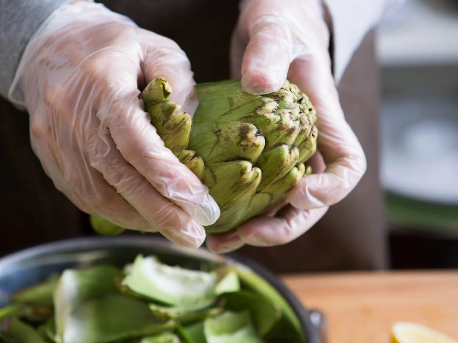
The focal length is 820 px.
Estimate the distance between the camera and the green artichoke located at (238, 143). A rough figure will do.
38 cm
What depth would a depth sensor at the camera report for the artichoke leaf located at (170, 284)? A rough figure will do.
51 cm
Find the real distance, not the image one, between the spot at pixel (40, 198) and the green artichoke located at (238, 143). A rough figure will do.
31 cm
how far away is the spot at pixel (117, 55) from the camera in this shot
A rough figure will do.
42 cm
The spot at pixel (40, 198): how much farther than the spot at pixel (172, 73)? A rough figure will do.
24 cm
Guess how far the spot at pixel (288, 233) is from the lens. A rough figure will do.
44 cm
In three-dimensional space, how far apart are the spot at pixel (117, 55) and the artichoke leaf located at (170, 284)? A rough figure will do.
16 cm
